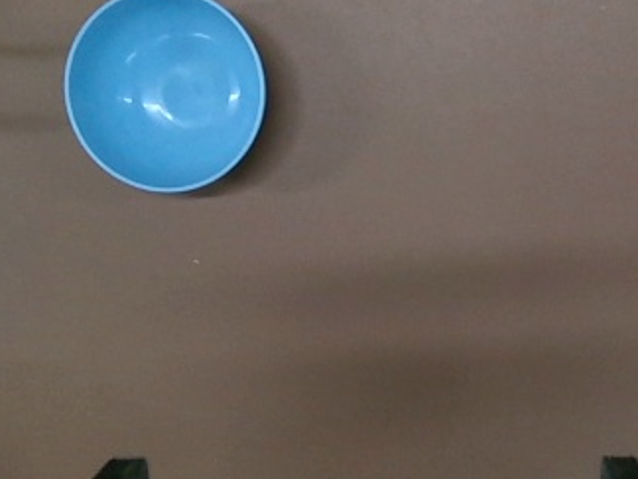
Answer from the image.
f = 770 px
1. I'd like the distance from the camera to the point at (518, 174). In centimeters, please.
about 52.7 cm
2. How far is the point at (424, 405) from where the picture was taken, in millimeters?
about 567 mm
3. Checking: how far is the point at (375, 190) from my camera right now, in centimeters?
about 54.8 cm
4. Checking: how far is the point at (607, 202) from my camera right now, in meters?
about 0.518 m
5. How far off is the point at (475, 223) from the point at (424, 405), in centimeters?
about 14.0 cm
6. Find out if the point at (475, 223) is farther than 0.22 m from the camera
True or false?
true
